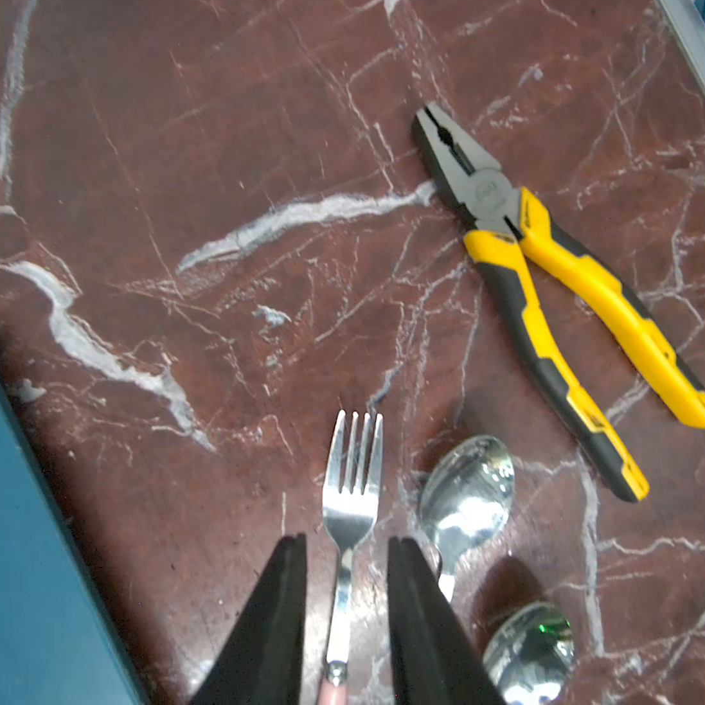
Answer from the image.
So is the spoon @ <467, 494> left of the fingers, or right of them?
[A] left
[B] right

[B]

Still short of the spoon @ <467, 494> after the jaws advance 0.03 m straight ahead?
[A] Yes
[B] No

[A]

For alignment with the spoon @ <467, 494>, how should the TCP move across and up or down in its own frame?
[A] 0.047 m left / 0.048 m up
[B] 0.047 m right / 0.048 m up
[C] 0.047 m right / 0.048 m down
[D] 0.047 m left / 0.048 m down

[C]

